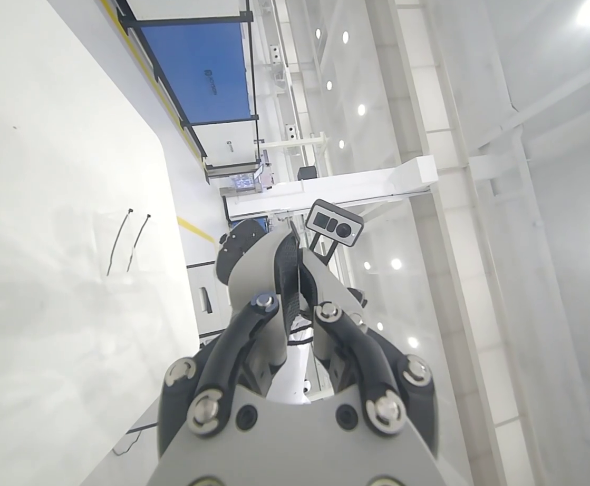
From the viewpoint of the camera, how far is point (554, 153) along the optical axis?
6.866 ft

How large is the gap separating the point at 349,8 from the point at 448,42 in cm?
200.2

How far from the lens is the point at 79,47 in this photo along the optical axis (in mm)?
364

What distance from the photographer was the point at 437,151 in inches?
116.96

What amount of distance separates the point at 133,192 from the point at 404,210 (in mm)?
3938

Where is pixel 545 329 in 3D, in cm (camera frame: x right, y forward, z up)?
(254.1, 229.2, -86.8)

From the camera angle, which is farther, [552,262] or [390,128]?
[390,128]

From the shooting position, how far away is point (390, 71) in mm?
3604

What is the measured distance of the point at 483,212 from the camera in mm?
2817

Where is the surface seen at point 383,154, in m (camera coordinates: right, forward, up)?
(1.430, 3.869, 1.426)

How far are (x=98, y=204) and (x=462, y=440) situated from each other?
490.0cm

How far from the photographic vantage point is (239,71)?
2466 mm

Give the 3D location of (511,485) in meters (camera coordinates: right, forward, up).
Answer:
(2.467, 2.391, -2.754)

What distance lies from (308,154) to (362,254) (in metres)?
2.509

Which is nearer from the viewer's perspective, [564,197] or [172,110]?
[564,197]

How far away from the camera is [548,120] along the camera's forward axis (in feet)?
6.916

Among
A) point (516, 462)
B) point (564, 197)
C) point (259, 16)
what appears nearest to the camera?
point (564, 197)

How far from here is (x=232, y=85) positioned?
2.613 meters

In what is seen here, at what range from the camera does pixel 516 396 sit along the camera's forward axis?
2.613 meters

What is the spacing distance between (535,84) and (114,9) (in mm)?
3592

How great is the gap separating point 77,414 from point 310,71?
6222 millimetres

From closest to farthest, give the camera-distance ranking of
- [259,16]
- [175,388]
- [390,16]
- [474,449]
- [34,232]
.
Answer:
[175,388] → [34,232] → [474,449] → [390,16] → [259,16]

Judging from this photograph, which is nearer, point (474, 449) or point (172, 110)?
point (172, 110)
